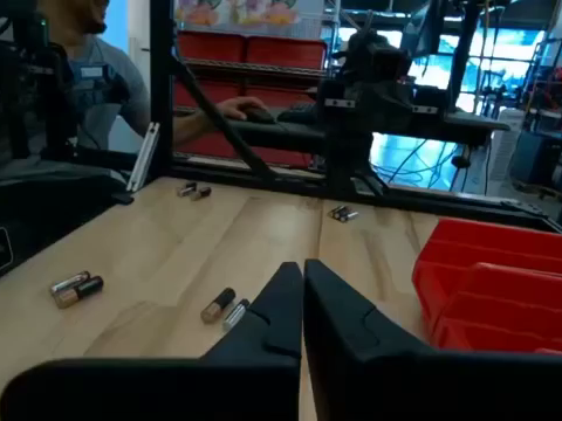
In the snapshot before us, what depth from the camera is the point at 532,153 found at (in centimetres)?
432.8

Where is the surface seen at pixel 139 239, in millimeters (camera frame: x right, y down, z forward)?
(-188, 38, 494)

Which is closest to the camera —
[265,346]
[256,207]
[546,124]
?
[265,346]

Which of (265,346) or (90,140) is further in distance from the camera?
(90,140)

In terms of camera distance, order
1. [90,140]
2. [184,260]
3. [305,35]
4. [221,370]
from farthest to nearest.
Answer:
[305,35] → [90,140] → [184,260] → [221,370]

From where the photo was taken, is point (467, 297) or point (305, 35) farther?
point (305, 35)

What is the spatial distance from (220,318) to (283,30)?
2.38m

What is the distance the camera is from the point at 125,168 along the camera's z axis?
77.9cm

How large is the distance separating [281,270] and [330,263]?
0.41 m

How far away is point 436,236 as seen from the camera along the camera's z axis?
407 mm

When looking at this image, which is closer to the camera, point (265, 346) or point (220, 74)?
point (265, 346)

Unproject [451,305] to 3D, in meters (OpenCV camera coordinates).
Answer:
(0.140, 0.079, 0.323)

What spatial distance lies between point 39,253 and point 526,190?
471.2 cm

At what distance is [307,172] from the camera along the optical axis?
0.84 metres

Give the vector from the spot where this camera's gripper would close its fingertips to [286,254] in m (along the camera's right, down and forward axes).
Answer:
(0.003, 0.039, 0.396)

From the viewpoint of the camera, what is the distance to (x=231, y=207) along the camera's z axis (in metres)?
0.65

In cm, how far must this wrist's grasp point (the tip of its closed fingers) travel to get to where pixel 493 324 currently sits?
27.9

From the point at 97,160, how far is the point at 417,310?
675 mm

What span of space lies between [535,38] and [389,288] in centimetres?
480.5

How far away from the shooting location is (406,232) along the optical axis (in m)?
0.63

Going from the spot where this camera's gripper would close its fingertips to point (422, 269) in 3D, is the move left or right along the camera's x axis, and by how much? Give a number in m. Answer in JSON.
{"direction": "right", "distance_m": 0.144}

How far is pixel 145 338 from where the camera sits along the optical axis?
1.065 feet

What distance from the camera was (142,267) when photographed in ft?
1.42

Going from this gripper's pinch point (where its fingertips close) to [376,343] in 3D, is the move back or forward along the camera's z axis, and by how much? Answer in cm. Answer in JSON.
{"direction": "back", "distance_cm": 4.7}

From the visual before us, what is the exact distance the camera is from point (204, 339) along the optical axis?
0.33 meters

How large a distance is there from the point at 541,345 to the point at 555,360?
349 mm

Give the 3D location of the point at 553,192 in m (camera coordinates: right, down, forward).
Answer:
(2.744, -0.182, 4.026)
